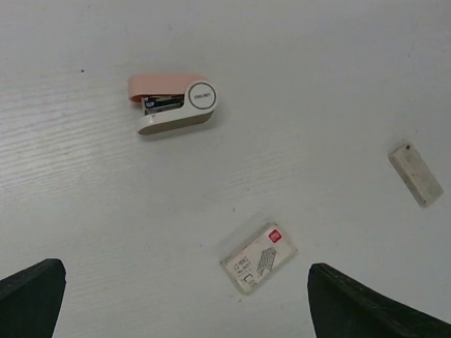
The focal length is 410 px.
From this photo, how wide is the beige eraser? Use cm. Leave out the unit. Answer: 2.6
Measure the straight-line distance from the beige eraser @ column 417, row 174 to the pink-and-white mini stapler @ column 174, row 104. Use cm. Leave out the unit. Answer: 21.7
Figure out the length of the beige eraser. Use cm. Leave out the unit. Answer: 5.8
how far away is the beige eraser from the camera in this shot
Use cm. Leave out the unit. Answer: 34.7
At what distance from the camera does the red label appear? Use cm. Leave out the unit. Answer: 31.6
